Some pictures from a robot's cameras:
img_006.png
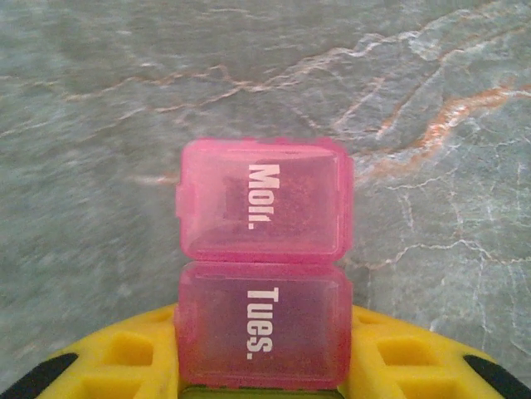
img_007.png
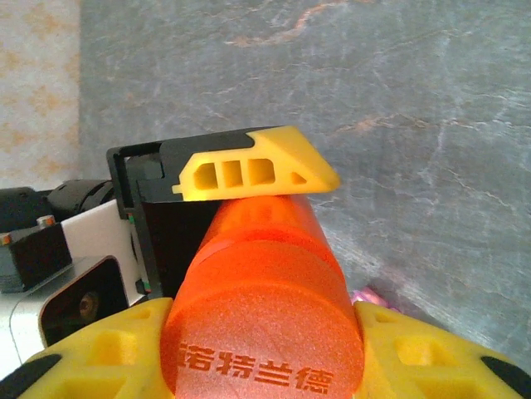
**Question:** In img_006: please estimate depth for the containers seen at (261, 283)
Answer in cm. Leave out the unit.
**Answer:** 7.2

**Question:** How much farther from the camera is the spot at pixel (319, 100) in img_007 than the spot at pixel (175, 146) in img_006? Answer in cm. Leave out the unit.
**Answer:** 19.4

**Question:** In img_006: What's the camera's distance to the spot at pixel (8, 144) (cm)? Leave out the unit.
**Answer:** 10.8

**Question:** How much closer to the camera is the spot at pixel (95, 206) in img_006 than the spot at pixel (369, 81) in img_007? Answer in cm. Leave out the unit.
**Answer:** 16.2

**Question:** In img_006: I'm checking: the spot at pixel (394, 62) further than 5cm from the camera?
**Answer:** yes

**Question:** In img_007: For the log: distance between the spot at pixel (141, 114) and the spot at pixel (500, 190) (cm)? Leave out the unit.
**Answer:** 45.4

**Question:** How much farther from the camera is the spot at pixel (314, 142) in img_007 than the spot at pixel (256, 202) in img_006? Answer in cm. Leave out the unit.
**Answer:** 23.9

